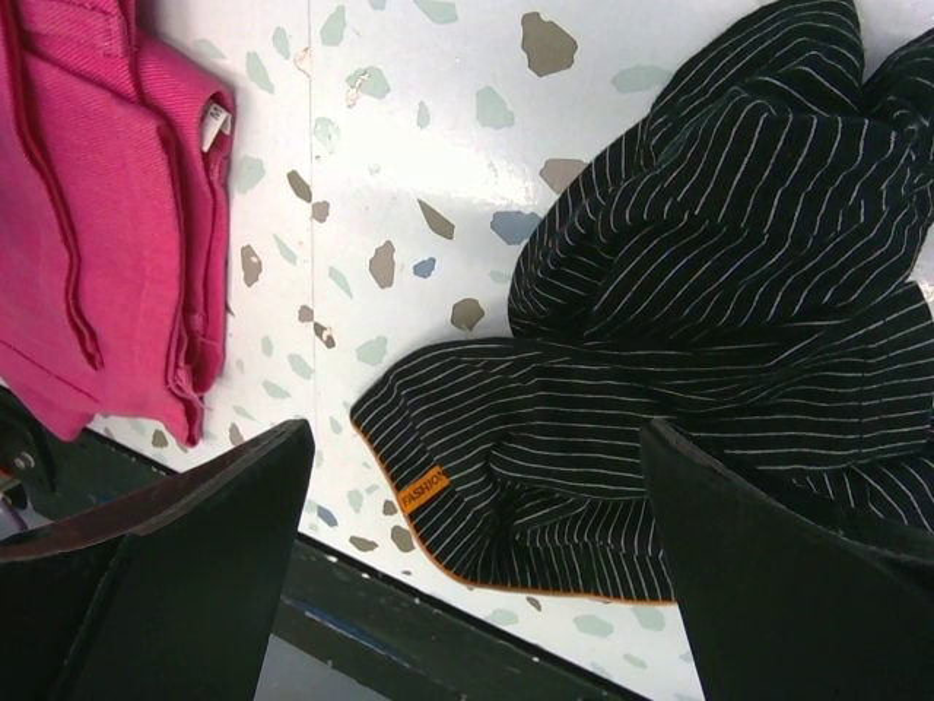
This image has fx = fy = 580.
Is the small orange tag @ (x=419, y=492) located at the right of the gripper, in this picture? Nope.
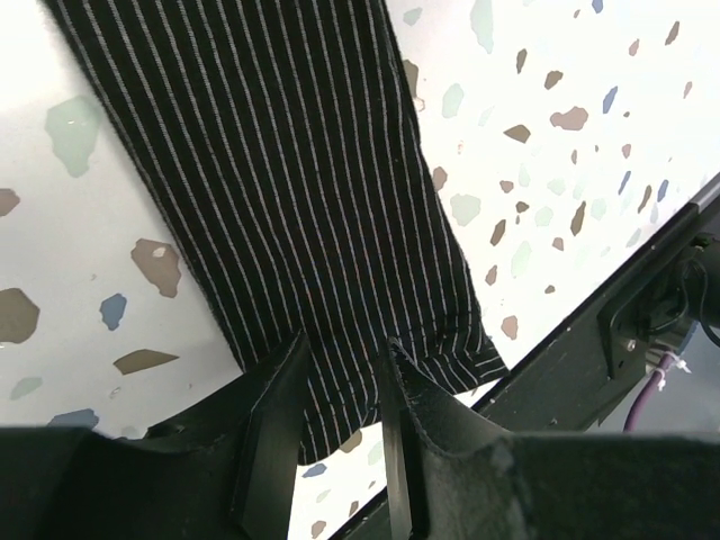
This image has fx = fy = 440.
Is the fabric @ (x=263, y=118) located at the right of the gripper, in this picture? Nope.
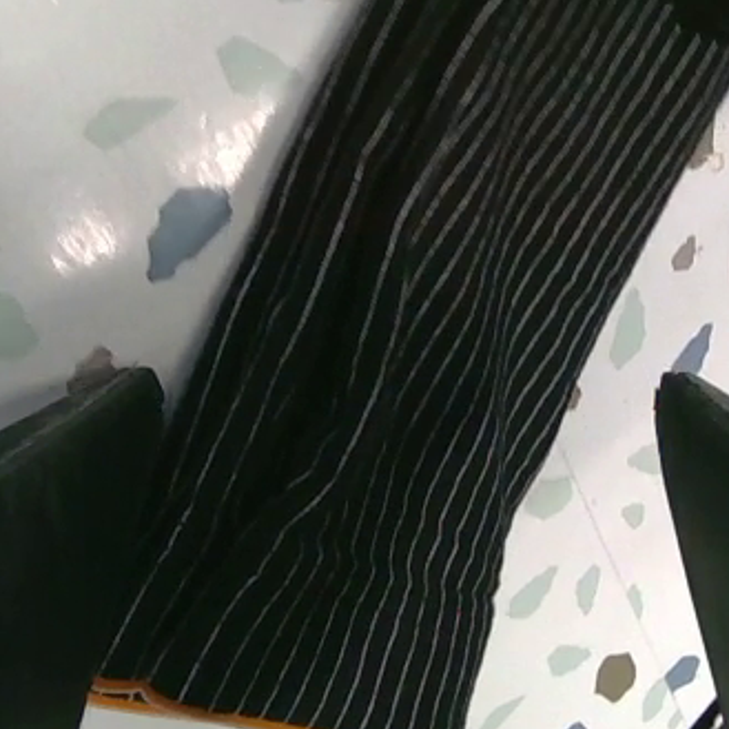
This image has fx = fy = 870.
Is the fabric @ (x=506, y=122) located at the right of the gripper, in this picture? Yep.
